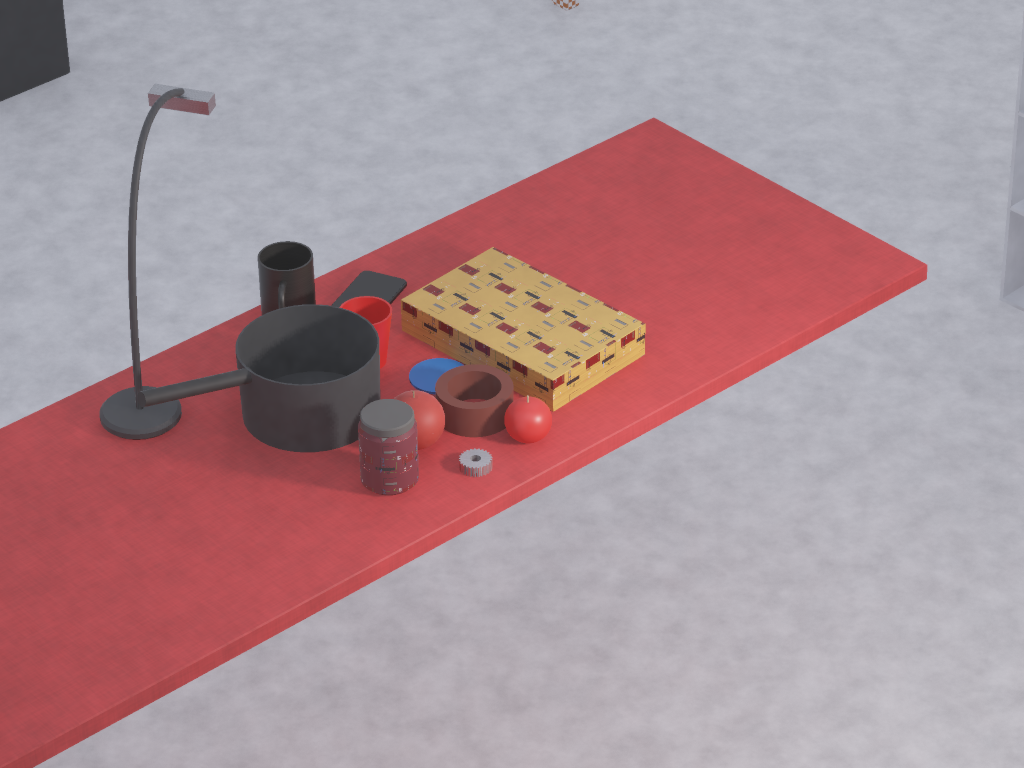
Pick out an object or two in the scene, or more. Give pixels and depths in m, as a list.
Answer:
- box [524, 327]: 4.699 m

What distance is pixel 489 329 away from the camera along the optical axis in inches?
184.90

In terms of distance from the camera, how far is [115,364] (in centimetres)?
626.5

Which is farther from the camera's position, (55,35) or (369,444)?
(55,35)

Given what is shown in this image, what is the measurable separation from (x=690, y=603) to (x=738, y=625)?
100mm

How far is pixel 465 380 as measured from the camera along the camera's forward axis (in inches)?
182.30

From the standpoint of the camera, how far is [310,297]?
4.780 m

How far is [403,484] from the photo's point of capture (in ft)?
14.623

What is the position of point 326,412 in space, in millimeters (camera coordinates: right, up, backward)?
(-254, -39, -4516)

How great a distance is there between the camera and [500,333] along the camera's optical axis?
184.55 inches

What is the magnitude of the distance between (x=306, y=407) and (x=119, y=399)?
29.9 cm

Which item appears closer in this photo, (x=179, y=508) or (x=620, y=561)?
(x=179, y=508)

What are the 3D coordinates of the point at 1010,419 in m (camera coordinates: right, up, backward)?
(0.919, -0.065, -6.075)

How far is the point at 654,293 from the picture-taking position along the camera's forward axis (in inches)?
191.56

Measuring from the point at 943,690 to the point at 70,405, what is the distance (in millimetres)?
1627

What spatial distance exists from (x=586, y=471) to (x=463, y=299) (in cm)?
125.1

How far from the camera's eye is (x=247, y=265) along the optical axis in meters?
6.543
